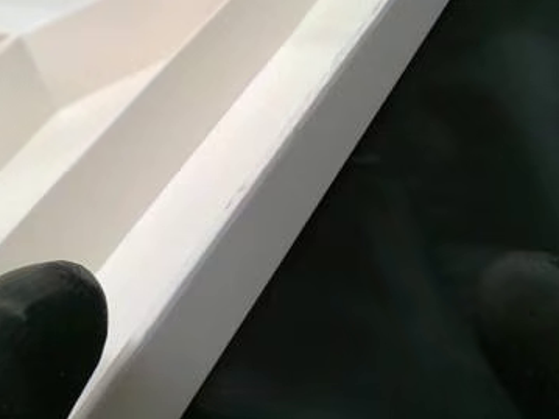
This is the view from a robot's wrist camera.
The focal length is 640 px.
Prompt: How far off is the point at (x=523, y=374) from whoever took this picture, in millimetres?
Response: Depth: 87 mm.

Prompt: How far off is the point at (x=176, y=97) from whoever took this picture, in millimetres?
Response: Depth: 186 mm.

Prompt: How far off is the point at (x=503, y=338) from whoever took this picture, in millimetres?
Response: Depth: 92 mm.

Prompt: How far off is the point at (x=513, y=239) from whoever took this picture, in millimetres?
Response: Depth: 154 mm.

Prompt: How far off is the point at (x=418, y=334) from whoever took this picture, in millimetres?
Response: Depth: 142 mm.

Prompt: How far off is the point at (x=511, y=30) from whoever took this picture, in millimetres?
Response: Depth: 206 mm.

